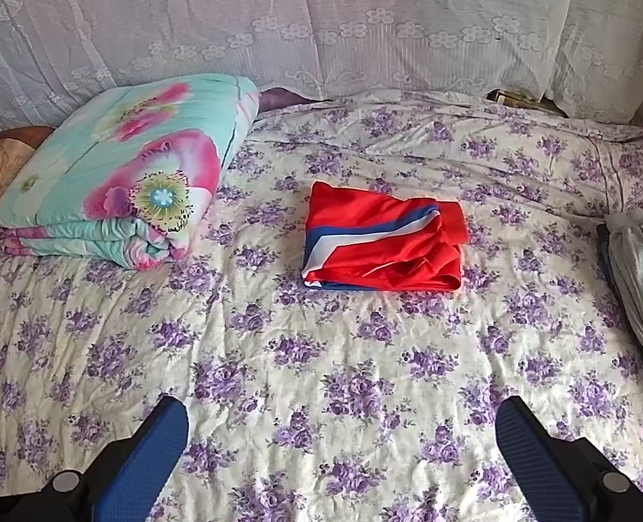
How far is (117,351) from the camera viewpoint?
43.7 cm

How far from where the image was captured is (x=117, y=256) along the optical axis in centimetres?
51.7

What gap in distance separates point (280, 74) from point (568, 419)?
0.779m

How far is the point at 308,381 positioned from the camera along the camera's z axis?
42.5 centimetres

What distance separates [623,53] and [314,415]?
33.18 inches

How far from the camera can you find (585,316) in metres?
0.465

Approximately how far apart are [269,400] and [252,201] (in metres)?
0.344

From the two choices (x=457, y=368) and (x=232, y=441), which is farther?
(x=457, y=368)

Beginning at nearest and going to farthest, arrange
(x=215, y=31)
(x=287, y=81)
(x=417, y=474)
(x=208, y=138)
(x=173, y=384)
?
(x=417, y=474) → (x=173, y=384) → (x=208, y=138) → (x=215, y=31) → (x=287, y=81)

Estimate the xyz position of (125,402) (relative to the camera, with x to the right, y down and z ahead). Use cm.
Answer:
(-23.2, 15.9, 39.0)

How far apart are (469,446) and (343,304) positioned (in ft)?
0.767

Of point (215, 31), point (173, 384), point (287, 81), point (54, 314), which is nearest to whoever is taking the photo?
point (173, 384)

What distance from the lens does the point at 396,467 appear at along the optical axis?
1.154 feet

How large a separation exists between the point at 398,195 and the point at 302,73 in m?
0.341

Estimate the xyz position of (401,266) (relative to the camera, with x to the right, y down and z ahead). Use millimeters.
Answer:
(105, 6, 502)

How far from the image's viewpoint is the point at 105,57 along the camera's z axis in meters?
0.672

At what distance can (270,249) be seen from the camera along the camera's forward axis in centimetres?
56.1

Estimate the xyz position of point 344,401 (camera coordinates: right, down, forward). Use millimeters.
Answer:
(25, 154, 407)

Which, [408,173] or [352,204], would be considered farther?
[408,173]

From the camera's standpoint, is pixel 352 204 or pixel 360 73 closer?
pixel 352 204

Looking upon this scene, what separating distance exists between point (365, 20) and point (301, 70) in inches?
6.66

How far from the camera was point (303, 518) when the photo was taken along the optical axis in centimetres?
31.9

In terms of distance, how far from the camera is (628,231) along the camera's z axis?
1.578ft
